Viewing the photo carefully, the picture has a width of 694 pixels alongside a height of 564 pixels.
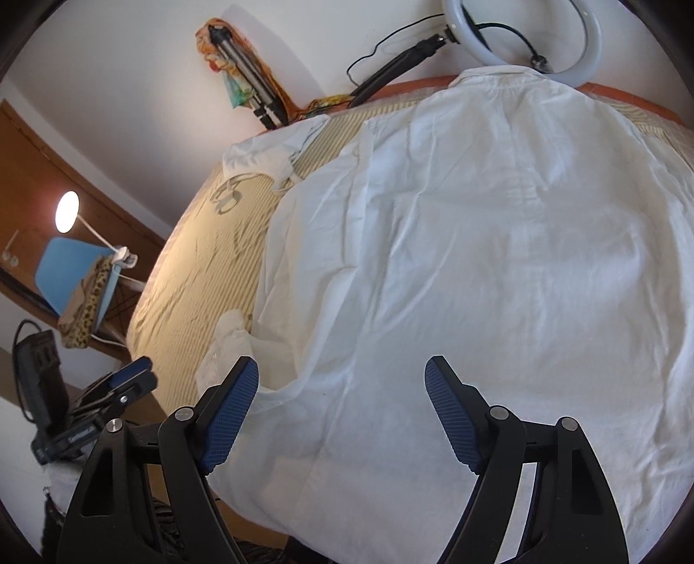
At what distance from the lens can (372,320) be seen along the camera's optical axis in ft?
0.61

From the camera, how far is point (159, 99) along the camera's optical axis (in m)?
0.52

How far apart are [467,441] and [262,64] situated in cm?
63.2

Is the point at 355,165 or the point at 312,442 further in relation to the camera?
the point at 355,165

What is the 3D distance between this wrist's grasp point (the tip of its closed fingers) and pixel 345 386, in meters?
0.06

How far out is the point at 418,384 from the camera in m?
0.15

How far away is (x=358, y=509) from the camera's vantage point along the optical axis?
0.13 m

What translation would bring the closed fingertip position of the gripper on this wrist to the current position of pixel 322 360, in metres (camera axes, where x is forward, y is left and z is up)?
(0.063, 0.016, -0.017)

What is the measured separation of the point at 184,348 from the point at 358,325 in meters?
0.25

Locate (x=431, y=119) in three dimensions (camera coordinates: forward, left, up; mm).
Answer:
(262, -107, 202)

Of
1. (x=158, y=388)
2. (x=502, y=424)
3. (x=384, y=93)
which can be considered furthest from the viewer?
(x=384, y=93)

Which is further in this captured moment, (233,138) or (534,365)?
(233,138)

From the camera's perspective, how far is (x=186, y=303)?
349 mm

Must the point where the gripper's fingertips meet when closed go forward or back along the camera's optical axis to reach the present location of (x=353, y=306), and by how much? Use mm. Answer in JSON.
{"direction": "forward", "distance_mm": 70}

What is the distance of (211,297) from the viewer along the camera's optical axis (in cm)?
31.7

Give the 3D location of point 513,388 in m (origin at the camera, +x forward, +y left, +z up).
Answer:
(0.121, -0.097, -0.057)

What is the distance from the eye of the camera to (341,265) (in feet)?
0.72

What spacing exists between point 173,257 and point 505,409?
1.943 ft

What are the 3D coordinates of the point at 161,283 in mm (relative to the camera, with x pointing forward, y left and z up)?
(458, 372, 9)

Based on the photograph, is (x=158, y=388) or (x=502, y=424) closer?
(x=502, y=424)

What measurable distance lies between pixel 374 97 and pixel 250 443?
1.716ft

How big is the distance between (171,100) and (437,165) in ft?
2.65

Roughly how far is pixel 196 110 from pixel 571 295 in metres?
0.89

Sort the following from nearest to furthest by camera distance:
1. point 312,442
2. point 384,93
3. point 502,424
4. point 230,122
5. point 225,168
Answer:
point 502,424, point 312,442, point 384,93, point 225,168, point 230,122

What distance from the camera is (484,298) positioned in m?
0.15

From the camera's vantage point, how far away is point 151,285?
1.660 ft

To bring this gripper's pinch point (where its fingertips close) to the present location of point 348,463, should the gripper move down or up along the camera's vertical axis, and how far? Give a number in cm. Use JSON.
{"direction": "down", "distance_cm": 7.9}
